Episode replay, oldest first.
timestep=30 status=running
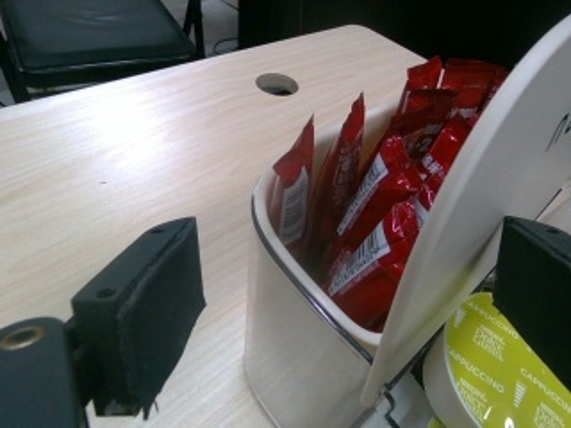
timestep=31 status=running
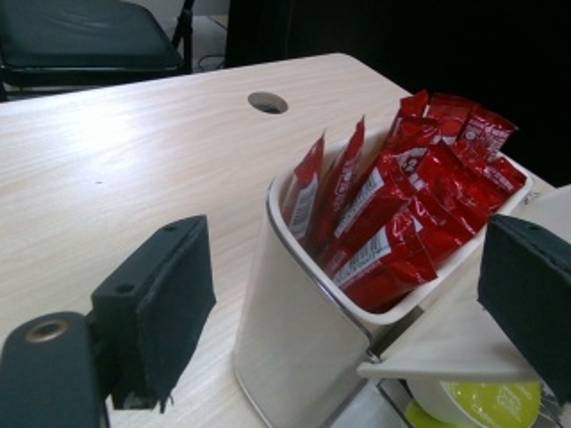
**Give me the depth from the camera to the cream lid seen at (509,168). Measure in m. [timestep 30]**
0.078 m.

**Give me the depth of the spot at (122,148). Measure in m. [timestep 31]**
0.352 m.

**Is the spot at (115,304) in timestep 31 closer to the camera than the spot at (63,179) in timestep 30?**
Yep.

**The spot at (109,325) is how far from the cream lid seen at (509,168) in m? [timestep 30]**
0.081 m.

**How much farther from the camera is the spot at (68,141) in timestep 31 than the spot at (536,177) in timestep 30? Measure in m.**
0.254 m.

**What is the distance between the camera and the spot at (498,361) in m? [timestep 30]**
0.122 m.

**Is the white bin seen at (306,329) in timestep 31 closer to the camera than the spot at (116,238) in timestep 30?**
Yep.

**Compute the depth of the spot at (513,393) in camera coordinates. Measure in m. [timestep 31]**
0.140 m.

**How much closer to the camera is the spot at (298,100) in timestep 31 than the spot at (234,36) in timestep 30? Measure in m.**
1.185 m.

